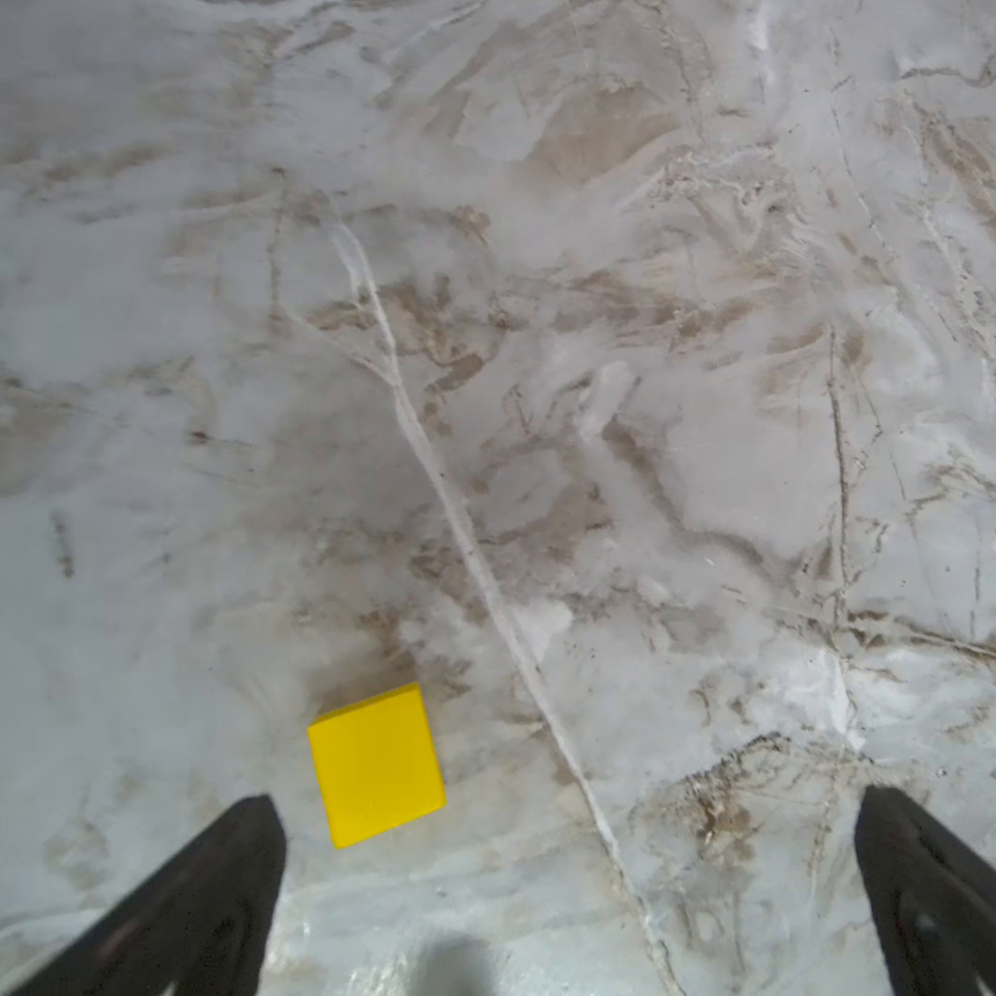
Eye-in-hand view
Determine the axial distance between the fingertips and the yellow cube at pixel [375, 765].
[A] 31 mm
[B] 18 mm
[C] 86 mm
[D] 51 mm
D
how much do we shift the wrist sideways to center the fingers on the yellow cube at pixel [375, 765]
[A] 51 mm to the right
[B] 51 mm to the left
B
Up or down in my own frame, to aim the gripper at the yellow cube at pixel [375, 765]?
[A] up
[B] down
B
